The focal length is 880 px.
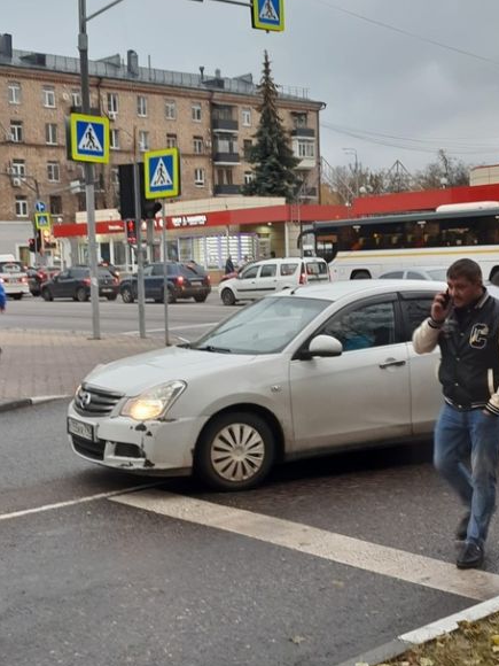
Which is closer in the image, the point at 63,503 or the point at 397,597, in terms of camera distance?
the point at 397,597

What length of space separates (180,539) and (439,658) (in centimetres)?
221

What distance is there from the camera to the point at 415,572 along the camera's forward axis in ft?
15.8

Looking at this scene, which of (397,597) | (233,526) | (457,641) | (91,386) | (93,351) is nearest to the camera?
(457,641)

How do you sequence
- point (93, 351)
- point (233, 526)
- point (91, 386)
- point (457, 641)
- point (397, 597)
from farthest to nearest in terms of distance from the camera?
point (93, 351) > point (91, 386) > point (233, 526) > point (397, 597) > point (457, 641)

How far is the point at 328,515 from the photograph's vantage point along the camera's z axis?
5.91 meters

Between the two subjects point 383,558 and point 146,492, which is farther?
point 146,492

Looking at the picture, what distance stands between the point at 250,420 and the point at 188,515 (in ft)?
2.98

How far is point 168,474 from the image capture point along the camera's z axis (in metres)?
6.29

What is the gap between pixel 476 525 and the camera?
484 cm

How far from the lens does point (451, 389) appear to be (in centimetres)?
485

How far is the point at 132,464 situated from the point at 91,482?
745mm

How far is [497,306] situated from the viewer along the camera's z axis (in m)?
4.68

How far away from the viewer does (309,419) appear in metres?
6.65

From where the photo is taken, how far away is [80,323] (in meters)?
25.6

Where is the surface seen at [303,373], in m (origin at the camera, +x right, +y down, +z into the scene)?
(0.41, 0.31, 6.65)

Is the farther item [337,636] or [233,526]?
[233,526]

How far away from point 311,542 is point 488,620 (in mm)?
1567

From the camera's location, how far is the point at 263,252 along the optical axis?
5390 cm

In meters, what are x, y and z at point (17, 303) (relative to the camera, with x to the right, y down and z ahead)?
(-10.37, -1.31, 39.48)

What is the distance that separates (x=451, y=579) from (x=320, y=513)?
1.37 meters

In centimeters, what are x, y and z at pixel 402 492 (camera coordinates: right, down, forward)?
(111, 116, 646)

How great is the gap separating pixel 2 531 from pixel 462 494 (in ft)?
9.50
